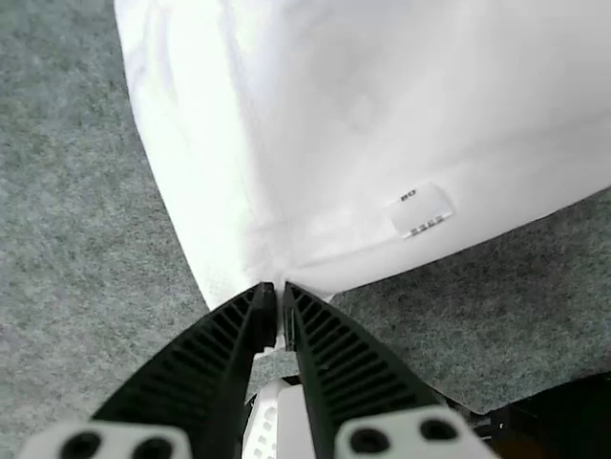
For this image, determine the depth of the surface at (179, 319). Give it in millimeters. 194
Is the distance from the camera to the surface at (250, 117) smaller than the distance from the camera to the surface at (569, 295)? yes
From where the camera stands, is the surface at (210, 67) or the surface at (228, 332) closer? surface at (228, 332)
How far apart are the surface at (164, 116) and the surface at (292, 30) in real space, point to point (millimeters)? 49
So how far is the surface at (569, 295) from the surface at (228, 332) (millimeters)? 156
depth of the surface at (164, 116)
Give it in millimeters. 141
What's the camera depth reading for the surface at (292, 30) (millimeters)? 127
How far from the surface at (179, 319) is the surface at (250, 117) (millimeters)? 101
